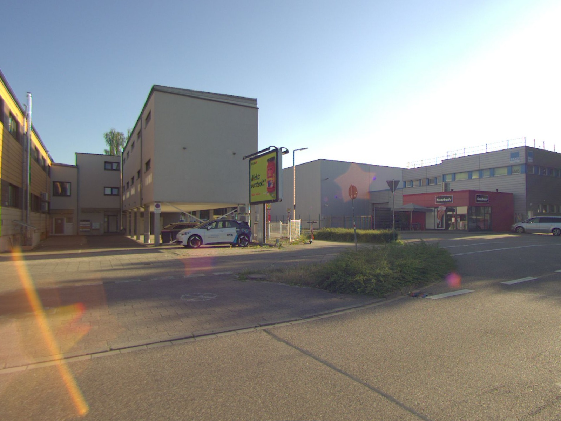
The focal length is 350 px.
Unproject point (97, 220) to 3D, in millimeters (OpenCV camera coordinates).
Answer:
(-22048, 1115, 42610)

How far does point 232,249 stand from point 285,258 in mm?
3468

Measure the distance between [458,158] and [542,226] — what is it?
13.3m

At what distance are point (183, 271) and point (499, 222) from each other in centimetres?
3609

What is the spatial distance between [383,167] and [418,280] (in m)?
55.7

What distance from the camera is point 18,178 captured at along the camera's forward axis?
22964 mm

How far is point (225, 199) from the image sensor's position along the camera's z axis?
24601 millimetres

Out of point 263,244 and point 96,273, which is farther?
point 263,244

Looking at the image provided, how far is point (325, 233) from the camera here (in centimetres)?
2559

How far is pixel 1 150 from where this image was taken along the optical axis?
1844cm

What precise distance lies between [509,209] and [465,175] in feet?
21.7

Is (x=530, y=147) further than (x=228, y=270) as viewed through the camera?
Yes

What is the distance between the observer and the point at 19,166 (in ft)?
75.8

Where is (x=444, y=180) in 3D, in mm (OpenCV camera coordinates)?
(18185, -3198, 37535)

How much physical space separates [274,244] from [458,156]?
34.2 meters

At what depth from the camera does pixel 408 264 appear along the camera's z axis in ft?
28.8

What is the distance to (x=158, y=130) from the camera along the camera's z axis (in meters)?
22.2

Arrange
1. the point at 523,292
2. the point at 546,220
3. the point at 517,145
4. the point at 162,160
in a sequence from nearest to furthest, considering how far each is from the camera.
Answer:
1. the point at 523,292
2. the point at 162,160
3. the point at 546,220
4. the point at 517,145

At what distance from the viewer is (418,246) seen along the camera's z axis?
10.5 m

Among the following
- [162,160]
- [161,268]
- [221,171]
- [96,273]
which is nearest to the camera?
[96,273]

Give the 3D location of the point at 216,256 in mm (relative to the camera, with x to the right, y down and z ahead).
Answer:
(-2207, 1534, 11938)

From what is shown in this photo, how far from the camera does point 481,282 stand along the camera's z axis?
26.5 feet

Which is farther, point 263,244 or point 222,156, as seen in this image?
point 222,156
